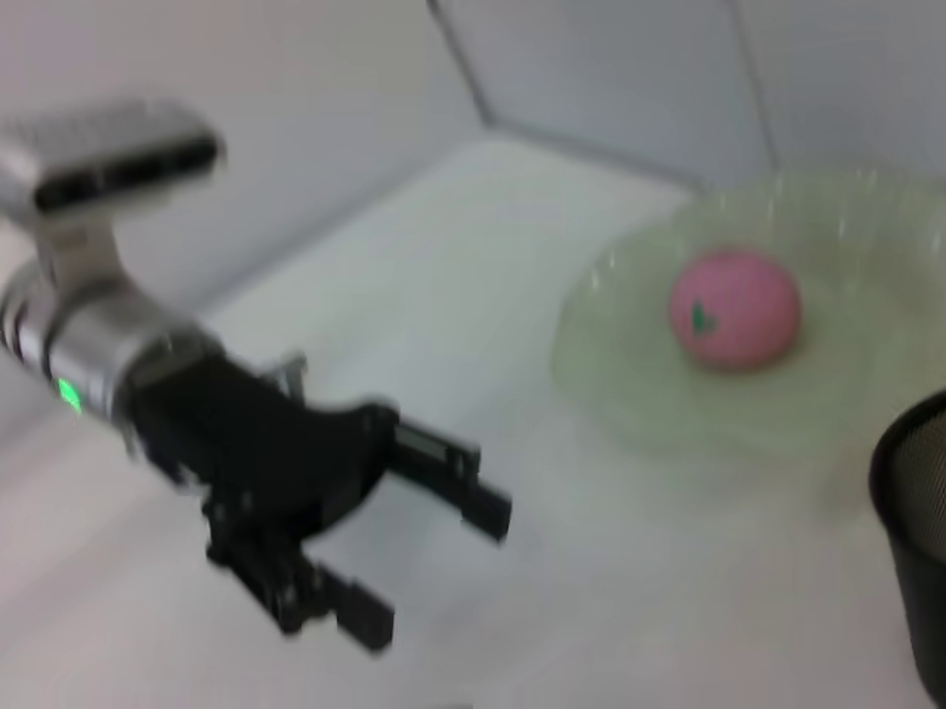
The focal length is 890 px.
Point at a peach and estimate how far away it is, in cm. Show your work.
Position in the image: (733, 307)
Opposite edges: (668, 310), (801, 310)
Size in the image = 801 - 668 = 133 px
Real size ≈ 6.7 cm
Depth = focal length * real size / size in the image = 890 * 6.7 / 133 = 44.8 cm
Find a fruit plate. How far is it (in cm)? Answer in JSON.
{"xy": [828, 406], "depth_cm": 44.2}
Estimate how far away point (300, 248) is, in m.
0.88
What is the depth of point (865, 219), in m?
0.48
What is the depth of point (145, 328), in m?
0.40
